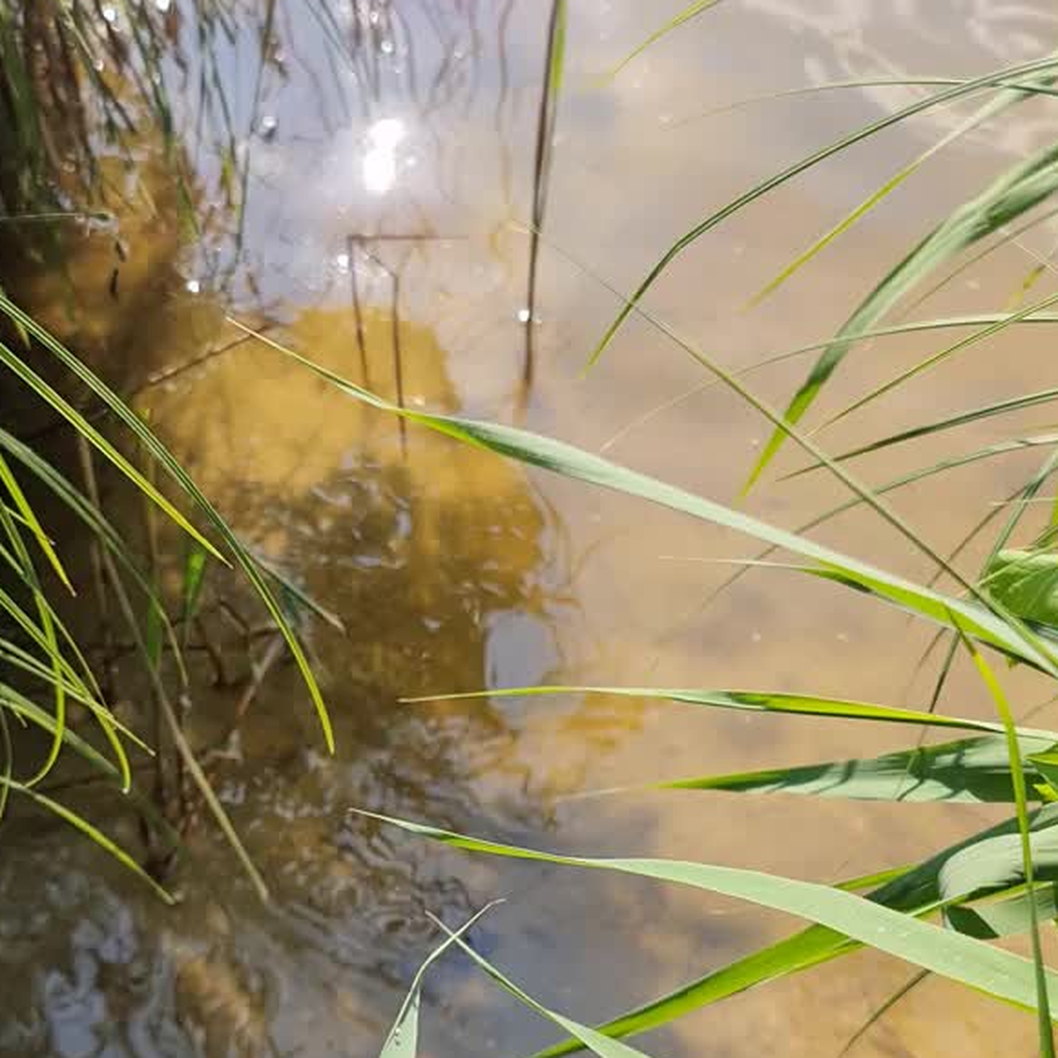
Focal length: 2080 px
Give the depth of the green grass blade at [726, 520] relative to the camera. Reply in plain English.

That's 26.7 inches.

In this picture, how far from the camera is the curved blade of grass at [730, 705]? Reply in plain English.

Its depth is about 29.9 inches.

